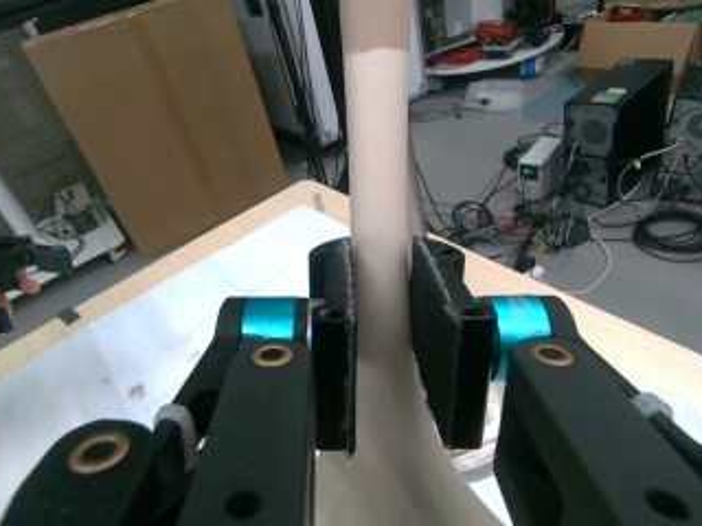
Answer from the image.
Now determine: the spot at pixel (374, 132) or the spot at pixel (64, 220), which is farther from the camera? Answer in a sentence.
Of the spot at pixel (374, 132) and the spot at pixel (64, 220), the more distant from the viewpoint is the spot at pixel (64, 220).
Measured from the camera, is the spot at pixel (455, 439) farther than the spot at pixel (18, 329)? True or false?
false
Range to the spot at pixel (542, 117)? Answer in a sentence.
The camera sees the spot at pixel (542, 117) at a depth of 2.28 m.
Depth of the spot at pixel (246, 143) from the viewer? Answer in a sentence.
From where the picture was taken, the spot at pixel (246, 143) is about 2.03 m away.
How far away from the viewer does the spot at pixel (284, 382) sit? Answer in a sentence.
The distance from the camera to the spot at pixel (284, 382) comes out to 0.06 m.
